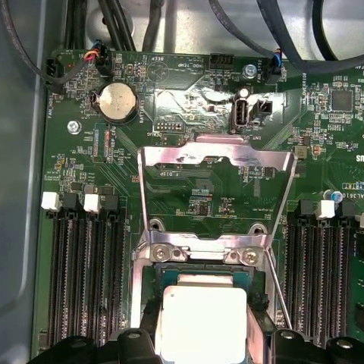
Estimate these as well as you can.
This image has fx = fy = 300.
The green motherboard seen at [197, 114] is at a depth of 166 mm.
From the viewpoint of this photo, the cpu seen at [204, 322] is 150 mm away.
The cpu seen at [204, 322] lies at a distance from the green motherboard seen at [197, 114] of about 109 mm.
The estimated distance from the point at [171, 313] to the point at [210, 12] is 175 mm.
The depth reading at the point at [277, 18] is 120 mm.
